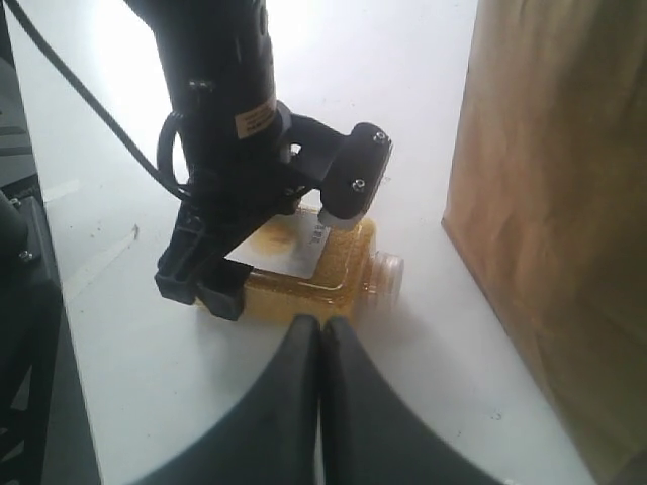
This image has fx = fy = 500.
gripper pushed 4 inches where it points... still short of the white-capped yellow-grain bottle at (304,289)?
yes
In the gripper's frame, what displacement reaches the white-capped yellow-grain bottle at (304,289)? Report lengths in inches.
left: 0.3 inches; down: 3.0 inches; forward: 6.7 inches
